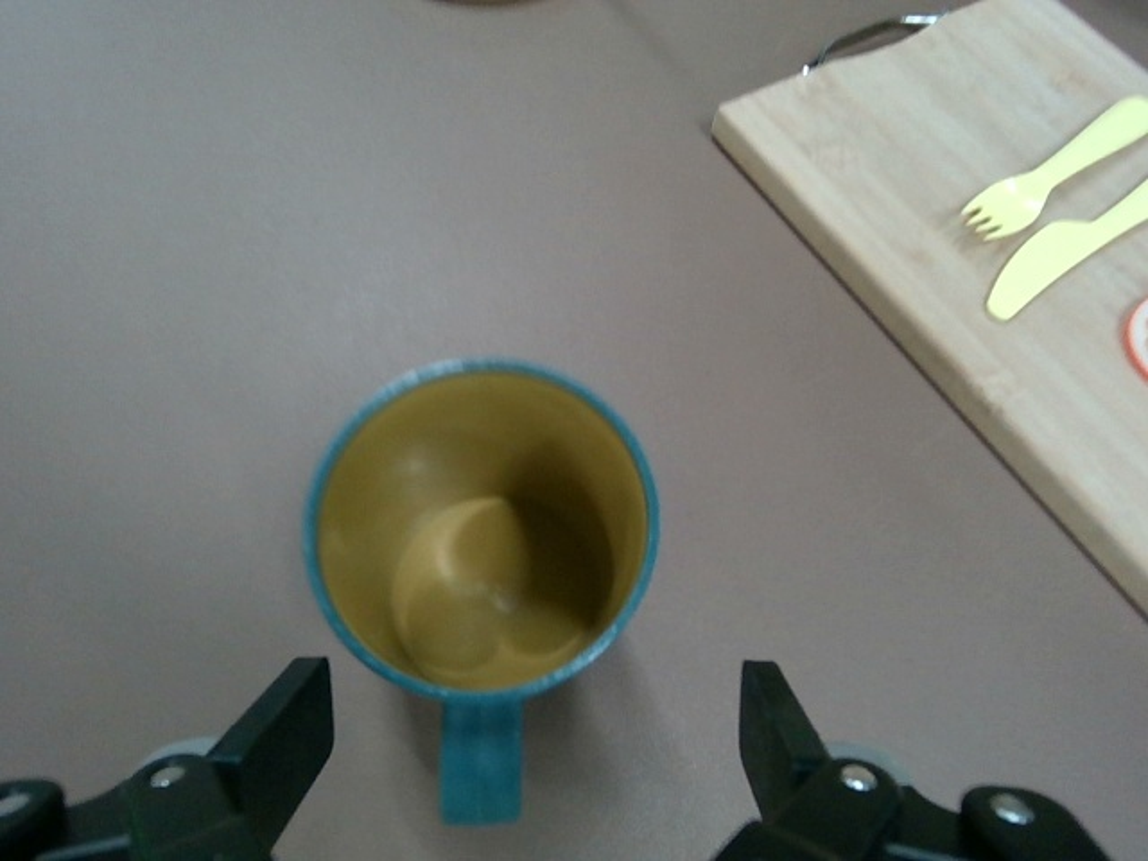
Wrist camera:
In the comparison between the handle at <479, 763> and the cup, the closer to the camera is the handle.
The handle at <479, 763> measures 0.7 inches across.
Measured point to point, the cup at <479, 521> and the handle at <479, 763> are 4.5 inches apart.
